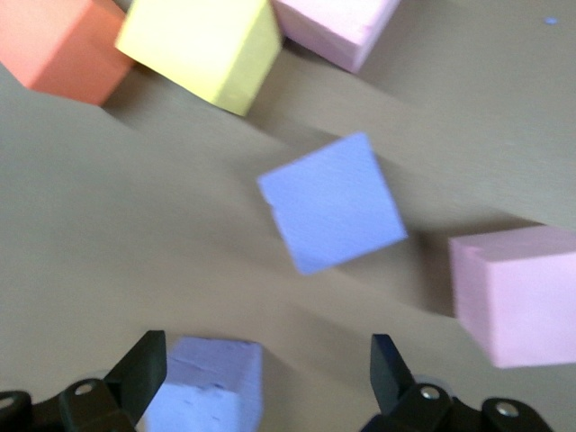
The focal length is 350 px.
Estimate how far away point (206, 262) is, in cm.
26.0
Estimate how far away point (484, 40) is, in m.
0.21
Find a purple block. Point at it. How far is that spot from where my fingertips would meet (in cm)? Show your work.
Where the fingertips would meet: pixel (268, 351), depth: about 16.4 cm
Purple block: pixel (526, 301), depth: about 17.6 cm
Ahead = object depth - fingertip depth = 17.6 - 16.4 = 1.2 cm
Right of the fingertips: about 13.1 cm
Down from the fingertips: about -2.0 cm
Distance = sqrt(ahead^2 + right^2 + down^2) = sqrt(1.2^2 + 13.1^2 + (-2.0)^2) = 13.3 cm
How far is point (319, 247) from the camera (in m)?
0.18
